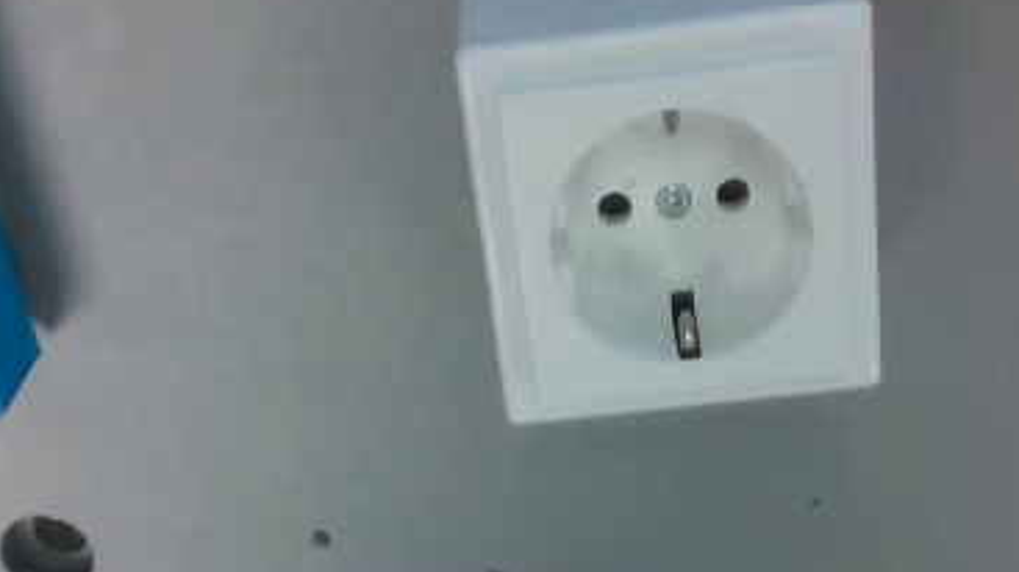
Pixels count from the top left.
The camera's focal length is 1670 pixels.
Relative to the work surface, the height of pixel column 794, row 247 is 46 mm.
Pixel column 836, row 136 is 50 mm above the work surface.
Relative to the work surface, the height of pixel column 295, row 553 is 0 mm.
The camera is 294 mm above the work surface.
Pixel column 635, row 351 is 49 mm above the work surface.
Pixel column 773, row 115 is 50 mm above the work surface.
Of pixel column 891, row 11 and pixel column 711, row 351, pixel column 891, row 11 is lower.
